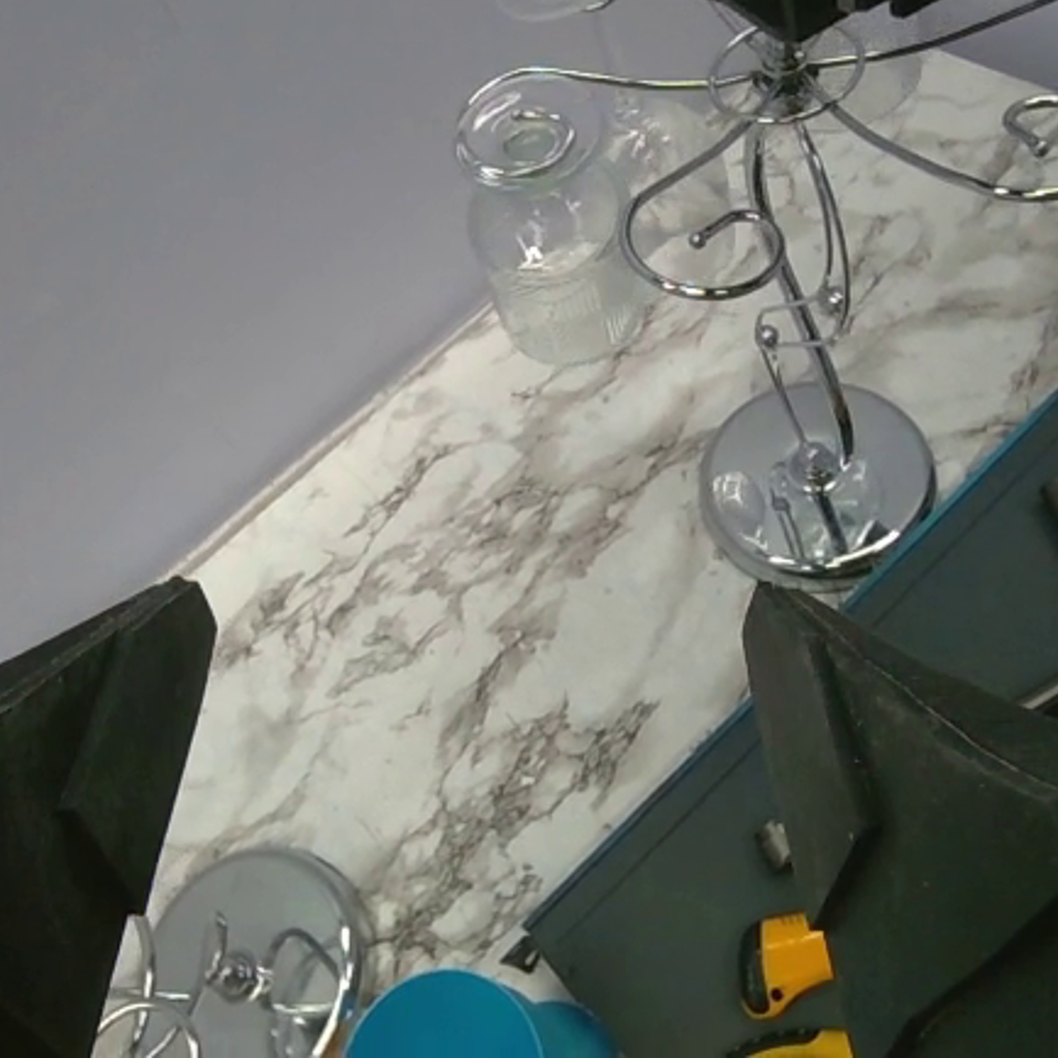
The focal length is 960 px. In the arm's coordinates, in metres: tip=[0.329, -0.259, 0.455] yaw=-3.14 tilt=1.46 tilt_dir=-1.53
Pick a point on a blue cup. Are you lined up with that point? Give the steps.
Blue cup: pixel (438, 1015)
Where the gripper would land if it went straight down: (715, 948)
Gap right in the image ~ -0.111 m
Gap up in the image ~ -0.034 m
Image right, in the arm's axes = (cos(yaw), sin(yaw)) = (cos(-3.14), sin(-3.14)) = (-1.000, -0.002)
Image up, in the arm's axes = (-sin(yaw), cos(yaw)) = (0.002, -1.000)
Move = gap right * image right + gap up * image up = -0.111 * (-1.000, -0.002) + (-0.034) * (0.002, -1.000) = (0.111, 0.034) m
Goal = tip + move = (0.329, -0.259) + (0.111, 0.034) = (0.440, -0.225) m
Distance to move = sqrt(0.111**2 + 0.034**2) = 0.116 m
Lined up (within 0.02 m)? 0.116 >= 0.02, so no
